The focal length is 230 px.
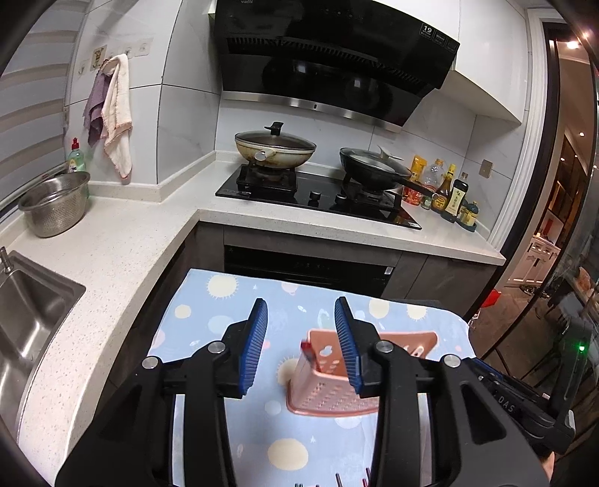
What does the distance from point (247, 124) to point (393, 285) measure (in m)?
0.992

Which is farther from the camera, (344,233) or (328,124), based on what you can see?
(328,124)

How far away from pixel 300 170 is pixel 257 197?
47.5cm

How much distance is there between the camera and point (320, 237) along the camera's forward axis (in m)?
0.677

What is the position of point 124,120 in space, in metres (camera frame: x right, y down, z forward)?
(-0.483, -0.337, 0.429)

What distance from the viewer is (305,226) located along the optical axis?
65.8 cm

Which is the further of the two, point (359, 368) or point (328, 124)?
point (328, 124)

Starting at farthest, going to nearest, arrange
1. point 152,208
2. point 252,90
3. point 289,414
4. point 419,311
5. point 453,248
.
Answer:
1. point 252,90
2. point 453,248
3. point 152,208
4. point 419,311
5. point 289,414

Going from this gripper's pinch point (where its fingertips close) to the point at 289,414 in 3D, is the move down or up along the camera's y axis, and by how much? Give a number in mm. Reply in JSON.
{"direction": "down", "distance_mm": 212}

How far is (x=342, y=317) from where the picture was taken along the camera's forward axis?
0.106m

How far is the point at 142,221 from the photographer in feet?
1.619

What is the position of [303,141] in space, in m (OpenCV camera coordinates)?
(0.014, -0.389, 0.824)

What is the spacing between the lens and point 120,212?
0.510 metres

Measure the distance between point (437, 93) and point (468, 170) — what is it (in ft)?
1.632

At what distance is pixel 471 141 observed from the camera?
1.022m

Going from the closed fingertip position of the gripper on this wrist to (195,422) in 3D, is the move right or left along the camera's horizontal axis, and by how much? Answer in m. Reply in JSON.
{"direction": "left", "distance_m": 0.028}

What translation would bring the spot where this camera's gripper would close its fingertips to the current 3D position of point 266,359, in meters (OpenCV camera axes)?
(-0.054, 0.154, 0.208)

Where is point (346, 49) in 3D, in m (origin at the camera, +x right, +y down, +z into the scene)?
(0.165, -0.682, 0.586)

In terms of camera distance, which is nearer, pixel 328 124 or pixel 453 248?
pixel 453 248

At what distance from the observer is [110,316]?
0.257 meters

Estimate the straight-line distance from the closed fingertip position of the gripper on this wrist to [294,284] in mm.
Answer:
343

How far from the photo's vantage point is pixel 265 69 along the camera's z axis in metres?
0.763

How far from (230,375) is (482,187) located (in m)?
1.419

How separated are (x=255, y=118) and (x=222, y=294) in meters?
0.916

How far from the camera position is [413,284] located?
0.823m

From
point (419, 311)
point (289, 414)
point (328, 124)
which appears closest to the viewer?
point (289, 414)

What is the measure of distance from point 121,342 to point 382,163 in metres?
0.940
